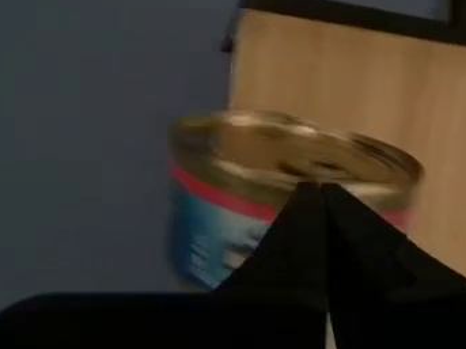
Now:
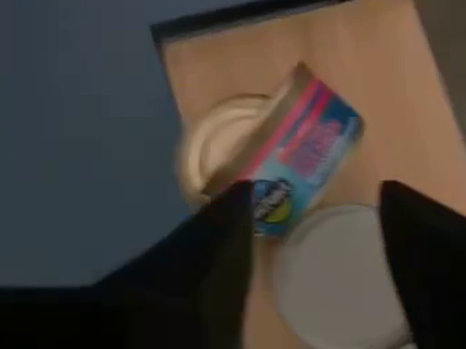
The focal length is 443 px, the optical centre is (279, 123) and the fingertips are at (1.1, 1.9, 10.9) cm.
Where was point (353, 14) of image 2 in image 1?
out of view
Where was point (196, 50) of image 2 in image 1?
[283, 30]
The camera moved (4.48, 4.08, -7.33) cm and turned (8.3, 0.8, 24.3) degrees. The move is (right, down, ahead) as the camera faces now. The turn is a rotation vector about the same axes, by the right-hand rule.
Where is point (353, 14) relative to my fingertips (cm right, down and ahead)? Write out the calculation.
Match in image 1: out of view, so can't triangulate
Depth by eye ≈ 33.7 cm
Right of the camera = (x - centre x) · depth / focal length = (353 - 279) · 33.7 / 443 = 5.6 cm
Down from the camera = (y - centre y) · depth / focal length = (14 - 123) · 33.7 / 443 = -8.3 cm
From the fingertips = (right, down, depth) - fingertips = (5.6, -8.3, 33.7) - (1.1, 1.9, 10.9) = (4.5, -10.2, 22.8) cm
Would the fingertips close on that exact spot? no
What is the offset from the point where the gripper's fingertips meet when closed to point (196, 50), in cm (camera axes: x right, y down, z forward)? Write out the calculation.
Match in image 1: (283, 30)
Lens distortion: small
With the camera's turn undone = (283, 30) rotated by (-8.3, -0.8, -24.3) degrees = (252, 101)
Parallax in x = 252 - 196 = 56 px
Pixels from centre = 252 - 279 = -27 px
Depth = (focal length · move right - pixels from centre · move ahead) / parallax = (443 · 4.48 - (-27) · (-7.33)) / 56 = (1984.64 - 197.91) / 56 = 1786.73 / 56 = 31.9 cm
Right of the camera = (x - centre x) · depth / focal length = (196 - 279) · 31.9 / 443 = -6.0 cm
Down from the camera = (y - centre y) · depth / focal length = (50 - 123) · 31.9 / 443 = -5.3 cm
From the fingertips = (right, down, depth) - fingertips = (-6.0, -5.3, 31.9) - (1.1, 1.9, 10.9) = (-7.1, -7.2, 21.0) cm
Would the fingertips close on that exact spot? no
